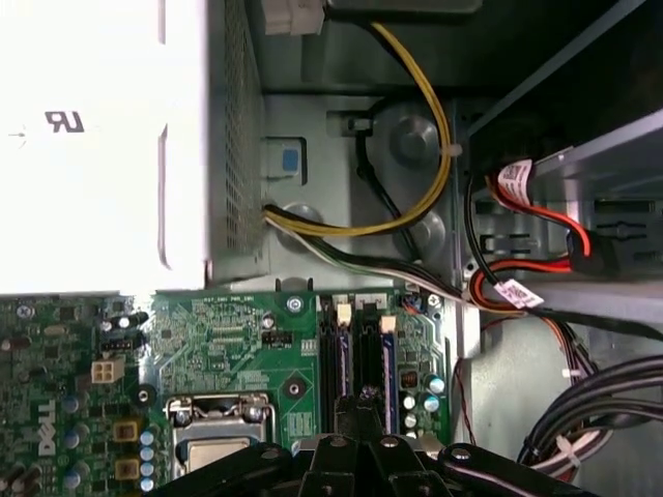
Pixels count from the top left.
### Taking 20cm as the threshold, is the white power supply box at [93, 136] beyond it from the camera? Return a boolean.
false

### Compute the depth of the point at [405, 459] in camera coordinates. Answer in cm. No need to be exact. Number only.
10

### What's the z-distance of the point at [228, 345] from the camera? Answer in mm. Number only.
209

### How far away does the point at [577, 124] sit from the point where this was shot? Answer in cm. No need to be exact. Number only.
14

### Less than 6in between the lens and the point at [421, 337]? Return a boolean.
false

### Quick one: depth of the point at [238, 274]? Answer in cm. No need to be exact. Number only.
11

